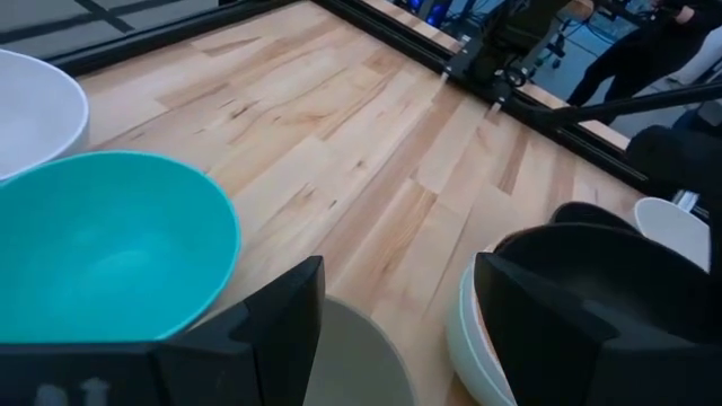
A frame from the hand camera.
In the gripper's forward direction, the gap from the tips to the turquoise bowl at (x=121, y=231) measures 15.9 centimetres.
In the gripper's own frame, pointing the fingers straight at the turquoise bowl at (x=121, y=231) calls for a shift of 19.9 centimetres to the left and 5.8 centimetres down.
